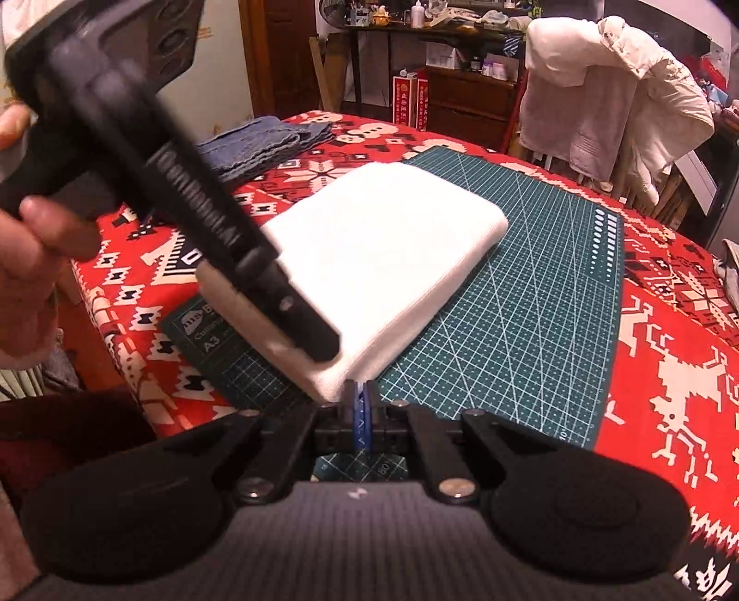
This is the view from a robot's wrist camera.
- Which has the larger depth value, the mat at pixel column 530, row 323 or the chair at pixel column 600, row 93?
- The chair
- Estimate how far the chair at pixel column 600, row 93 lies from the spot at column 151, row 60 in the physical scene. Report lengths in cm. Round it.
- 90 cm
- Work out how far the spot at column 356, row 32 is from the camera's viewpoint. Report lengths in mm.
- 1711 mm
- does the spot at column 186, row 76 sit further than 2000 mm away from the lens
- No
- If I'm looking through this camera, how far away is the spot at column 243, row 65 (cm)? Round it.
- 137 cm
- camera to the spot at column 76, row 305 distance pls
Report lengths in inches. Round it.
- 40 in
